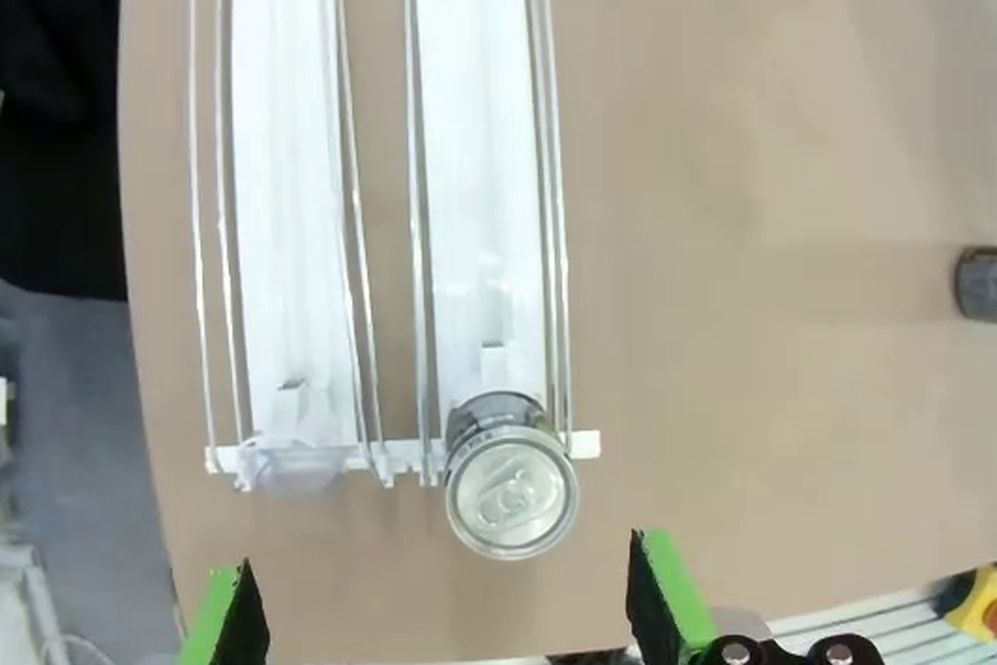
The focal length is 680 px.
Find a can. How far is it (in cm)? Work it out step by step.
Location: (510, 471)
Endpoints: (446, 475), (574, 475)
Apparent size = 574 − 446 = 128 px
True size ≈ 5.2 cm
Depth = focal length × true size / apparent size = 680 × 5.2 / 128 = 27.6 cm
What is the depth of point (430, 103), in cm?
38.6
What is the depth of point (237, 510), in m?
0.436
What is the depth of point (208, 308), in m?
0.418
